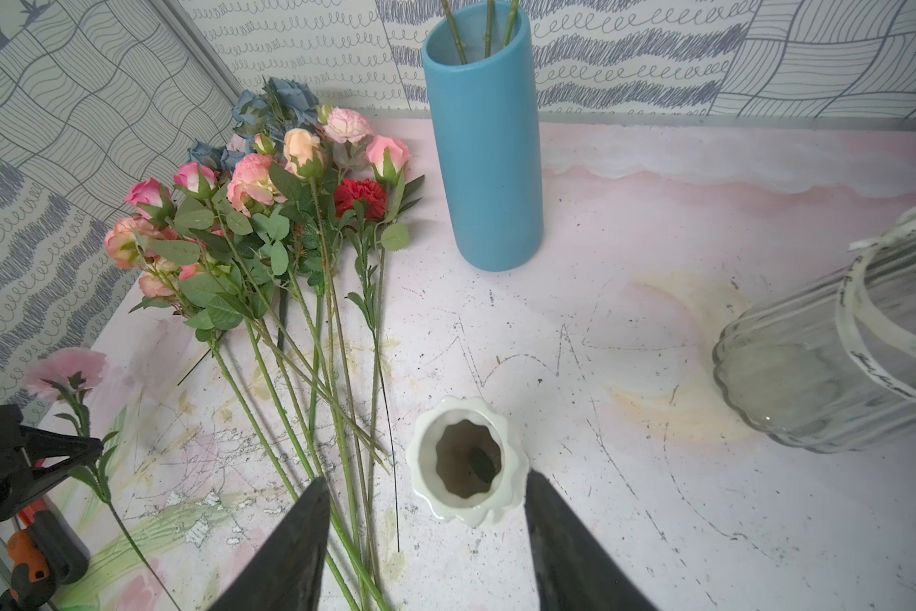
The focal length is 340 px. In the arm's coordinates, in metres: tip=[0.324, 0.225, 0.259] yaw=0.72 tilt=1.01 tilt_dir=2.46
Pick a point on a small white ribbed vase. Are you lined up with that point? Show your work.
Small white ribbed vase: pixel (467, 510)
Spot straight below the gripper: (462, 500)
Offset right in the image ≈ 0.002 m
Offset up in the image ≈ -0.003 m
Image right, in the arm's axes = (cos(yaw), sin(yaw)) = (cos(0.72), sin(0.72)) = (0.752, 0.659)
Image up, in the arm's axes = (-sin(yaw), cos(yaw)) = (-0.659, 0.752)
Move = offset right × image right + offset up × image up = 0.002 × (0.752, 0.659) + (-0.003) × (-0.659, 0.752) = (0.003, -0.001) m
Goal = tip + move = (0.324, 0.225) + (0.003, -0.001) = (0.327, 0.224) m
Length of the move = √(0.003² + (-0.001)²) = 0.003 m
Lined up (within 0.02 m)? 0.003 < 0.02, so yes
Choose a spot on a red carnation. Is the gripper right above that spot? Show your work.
Red carnation: pixel (360, 195)
Spot straight below the gripper: (462, 500)
Offset right in the image ≈ -0.128 m
Offset up in the image ≈ 0.312 m
Image right, in the arm's axes = (cos(yaw), sin(yaw)) = (cos(0.72), sin(0.72)) = (0.752, 0.659)
Image up, in the arm's axes = (-sin(yaw), cos(yaw)) = (-0.659, 0.752)
Move = offset right × image right + offset up × image up = -0.128 × (0.752, 0.659) + 0.312 × (-0.659, 0.752) = (-0.302, 0.150) m
Goal = tip + move = (0.324, 0.225) + (-0.302, 0.150) = (0.022, 0.375) m
Length of the move = √((-0.302)² + 0.150²) = 0.337 m
Lined up (within 0.02 m)? 0.337 ≥ 0.02, so no
